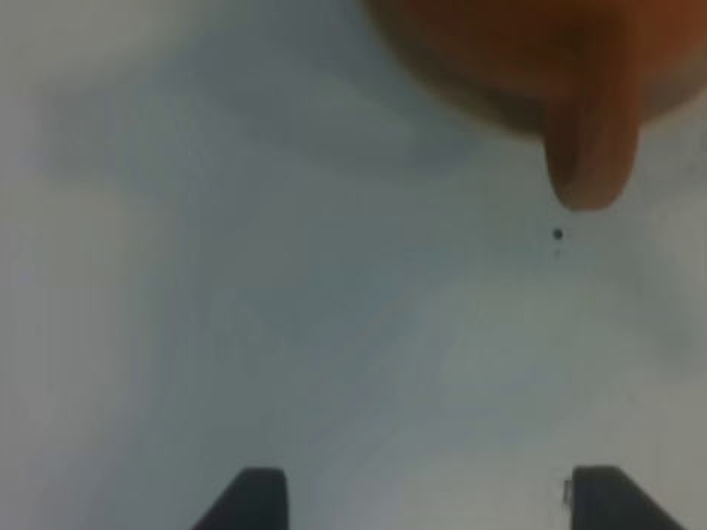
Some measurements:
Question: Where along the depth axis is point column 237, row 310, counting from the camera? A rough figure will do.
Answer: 24 cm

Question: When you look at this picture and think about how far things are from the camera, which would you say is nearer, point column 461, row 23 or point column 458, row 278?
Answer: Point column 461, row 23

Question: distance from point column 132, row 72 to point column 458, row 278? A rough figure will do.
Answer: 10 cm

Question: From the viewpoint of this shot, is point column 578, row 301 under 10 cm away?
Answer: No

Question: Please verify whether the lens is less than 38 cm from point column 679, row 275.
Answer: Yes

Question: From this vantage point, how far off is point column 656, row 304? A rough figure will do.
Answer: 22 cm

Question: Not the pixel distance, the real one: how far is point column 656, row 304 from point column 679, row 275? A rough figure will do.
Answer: 1 cm

